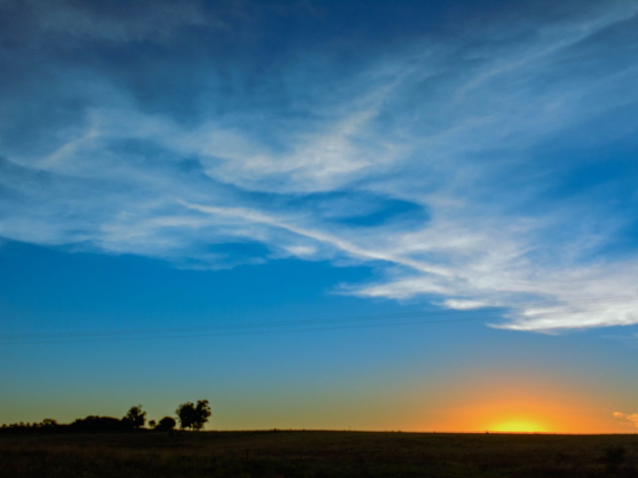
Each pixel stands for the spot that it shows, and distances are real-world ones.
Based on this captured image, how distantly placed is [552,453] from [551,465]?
47.5ft

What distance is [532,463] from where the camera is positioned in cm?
4841

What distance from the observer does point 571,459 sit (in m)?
51.4

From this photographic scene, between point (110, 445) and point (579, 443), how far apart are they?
69514 mm

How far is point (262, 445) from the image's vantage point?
254ft

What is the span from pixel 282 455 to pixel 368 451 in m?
11.3

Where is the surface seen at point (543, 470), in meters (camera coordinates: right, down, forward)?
(18.83, 19.54, 42.73)

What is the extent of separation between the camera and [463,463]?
49.0 meters

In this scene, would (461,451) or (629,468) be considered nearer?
(629,468)

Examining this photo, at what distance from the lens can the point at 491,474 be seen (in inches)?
1628

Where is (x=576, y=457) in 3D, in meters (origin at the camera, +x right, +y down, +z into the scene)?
(26.82, 22.87, 52.93)

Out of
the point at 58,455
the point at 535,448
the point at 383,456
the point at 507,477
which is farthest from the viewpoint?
the point at 535,448

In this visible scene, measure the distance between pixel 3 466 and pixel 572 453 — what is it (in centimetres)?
5608

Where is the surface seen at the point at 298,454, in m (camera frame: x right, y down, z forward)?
(-2.31, 25.15, 59.92)

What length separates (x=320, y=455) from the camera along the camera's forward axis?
57.5m

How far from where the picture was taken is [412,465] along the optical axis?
4719 cm

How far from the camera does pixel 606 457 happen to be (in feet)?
163

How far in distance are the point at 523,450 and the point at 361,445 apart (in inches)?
853

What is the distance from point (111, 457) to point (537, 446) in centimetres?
5399

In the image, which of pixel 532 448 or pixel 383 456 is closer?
pixel 383 456

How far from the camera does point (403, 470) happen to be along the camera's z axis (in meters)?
43.4

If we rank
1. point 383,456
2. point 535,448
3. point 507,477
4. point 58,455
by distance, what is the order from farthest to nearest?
point 535,448 > point 383,456 > point 58,455 > point 507,477
